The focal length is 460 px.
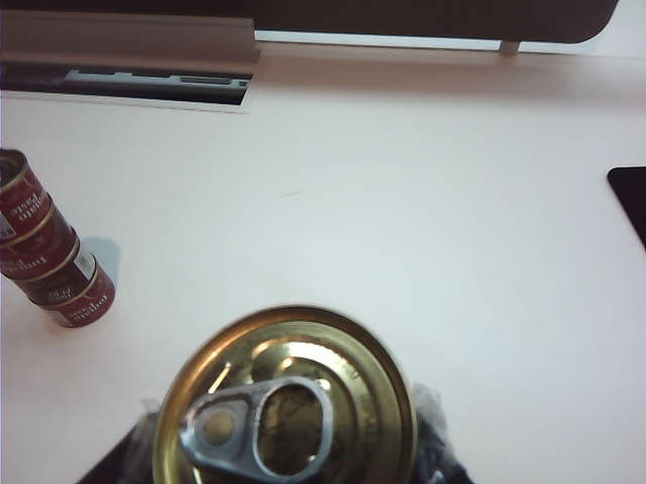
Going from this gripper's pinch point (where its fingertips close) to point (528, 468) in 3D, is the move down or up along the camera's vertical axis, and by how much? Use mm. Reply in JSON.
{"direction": "down", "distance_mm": 111}

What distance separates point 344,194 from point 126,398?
0.853ft

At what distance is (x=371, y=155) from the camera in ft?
1.61

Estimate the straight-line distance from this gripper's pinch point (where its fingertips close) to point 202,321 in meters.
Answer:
0.29

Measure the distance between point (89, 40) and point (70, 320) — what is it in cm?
43.2

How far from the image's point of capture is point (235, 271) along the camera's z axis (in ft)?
1.32

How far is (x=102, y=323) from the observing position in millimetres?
375

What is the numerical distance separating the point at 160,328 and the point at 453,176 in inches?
12.24

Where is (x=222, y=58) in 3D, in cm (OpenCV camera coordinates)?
(-14.0, -24.0, 60.9)

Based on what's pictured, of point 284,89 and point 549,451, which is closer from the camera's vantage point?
point 549,451

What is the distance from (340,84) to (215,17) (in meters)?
0.18

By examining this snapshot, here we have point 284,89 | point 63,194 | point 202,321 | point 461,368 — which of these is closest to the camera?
point 461,368

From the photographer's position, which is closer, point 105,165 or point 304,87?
point 105,165

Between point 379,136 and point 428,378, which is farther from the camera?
point 379,136

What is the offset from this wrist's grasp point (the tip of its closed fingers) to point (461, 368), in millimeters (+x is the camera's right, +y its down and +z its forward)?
(108, 58, 247)

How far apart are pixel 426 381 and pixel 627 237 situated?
236mm

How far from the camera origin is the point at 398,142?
0.50 m

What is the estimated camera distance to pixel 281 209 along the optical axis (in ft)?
1.47

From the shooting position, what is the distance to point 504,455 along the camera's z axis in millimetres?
305

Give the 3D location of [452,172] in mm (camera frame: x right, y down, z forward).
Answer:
(127, -69, 471)

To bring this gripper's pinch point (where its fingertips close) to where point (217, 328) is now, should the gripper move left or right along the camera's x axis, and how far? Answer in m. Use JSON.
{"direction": "left", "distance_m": 0.081}

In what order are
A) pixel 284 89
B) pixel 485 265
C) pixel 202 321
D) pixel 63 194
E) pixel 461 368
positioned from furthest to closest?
pixel 284 89 > pixel 63 194 > pixel 485 265 > pixel 202 321 > pixel 461 368

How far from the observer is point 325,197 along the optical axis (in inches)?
17.97

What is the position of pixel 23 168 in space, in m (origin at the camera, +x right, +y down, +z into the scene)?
(-0.187, -0.044, 0.283)

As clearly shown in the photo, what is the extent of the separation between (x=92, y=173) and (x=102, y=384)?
0.793 feet

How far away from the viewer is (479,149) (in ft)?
1.61

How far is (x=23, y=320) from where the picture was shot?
0.38m
